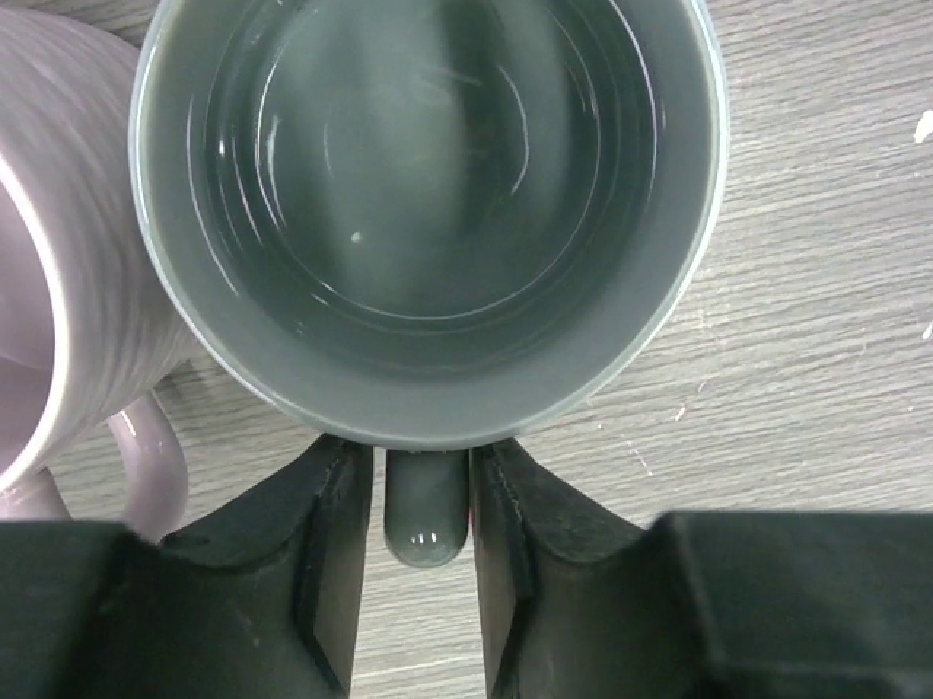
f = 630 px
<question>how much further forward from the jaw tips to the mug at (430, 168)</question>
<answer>0.07 m</answer>
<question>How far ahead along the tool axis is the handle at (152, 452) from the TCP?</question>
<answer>0.01 m</answer>
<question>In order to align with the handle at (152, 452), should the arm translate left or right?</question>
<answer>left</answer>
